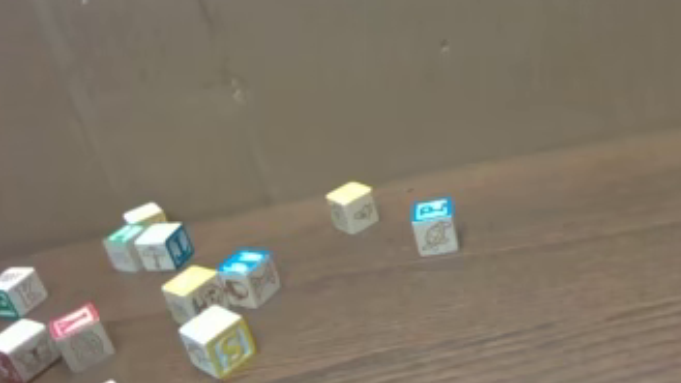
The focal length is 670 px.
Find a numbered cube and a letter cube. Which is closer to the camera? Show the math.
Numbered cube: pixel (216, 340), depth ≈ 40.7 cm
Letter cube: pixel (79, 332), depth ≈ 45.1 cm
Comparison: 40.7 < 45.1
Answer: numbered cube
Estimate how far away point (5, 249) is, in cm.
67.8
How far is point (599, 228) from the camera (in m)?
0.478
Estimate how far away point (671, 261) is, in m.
0.424
